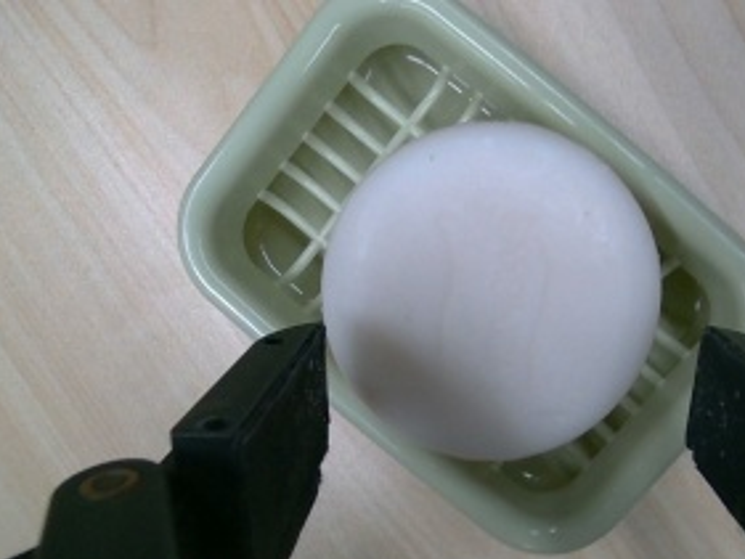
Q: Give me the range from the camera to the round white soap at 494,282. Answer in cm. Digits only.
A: 10
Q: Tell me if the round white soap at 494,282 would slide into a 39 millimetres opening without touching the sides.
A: nope
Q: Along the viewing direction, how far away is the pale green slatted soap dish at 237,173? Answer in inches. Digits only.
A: 5
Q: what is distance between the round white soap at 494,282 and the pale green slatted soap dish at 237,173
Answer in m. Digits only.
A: 0.07
